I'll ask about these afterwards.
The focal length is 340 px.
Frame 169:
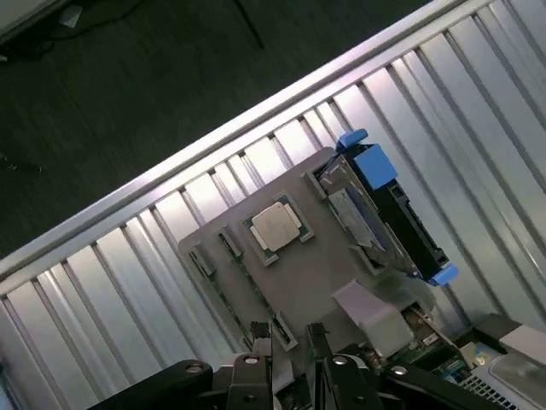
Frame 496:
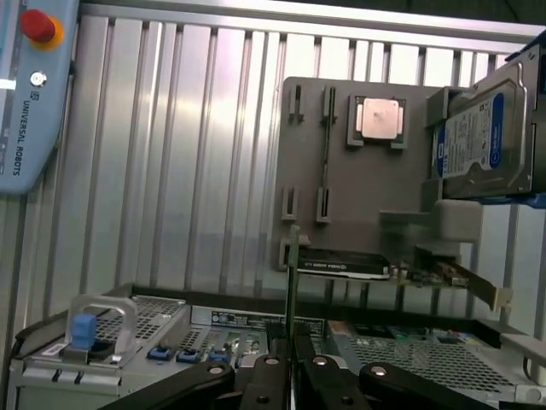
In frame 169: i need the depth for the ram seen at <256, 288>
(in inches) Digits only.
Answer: 15
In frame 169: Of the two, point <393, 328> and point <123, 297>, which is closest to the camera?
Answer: point <393, 328>
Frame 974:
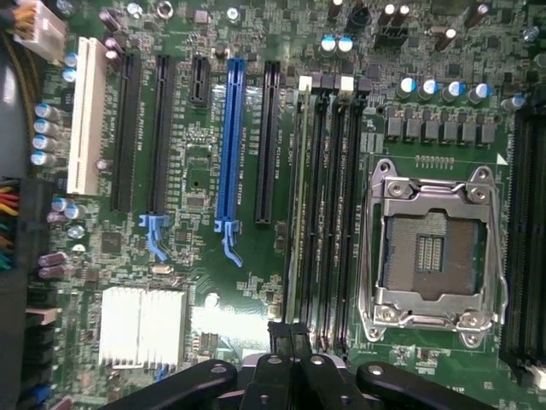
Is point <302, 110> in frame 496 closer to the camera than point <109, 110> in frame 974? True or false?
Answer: False.
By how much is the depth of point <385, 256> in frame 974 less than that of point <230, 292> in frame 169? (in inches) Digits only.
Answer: 7
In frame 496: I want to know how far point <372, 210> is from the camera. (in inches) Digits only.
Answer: 15
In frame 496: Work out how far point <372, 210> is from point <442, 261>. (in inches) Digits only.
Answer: 3
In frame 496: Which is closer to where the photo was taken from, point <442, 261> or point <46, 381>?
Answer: point <46, 381>
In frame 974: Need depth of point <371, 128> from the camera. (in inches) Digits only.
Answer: 8
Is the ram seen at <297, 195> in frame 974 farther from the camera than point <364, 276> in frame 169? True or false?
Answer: False.
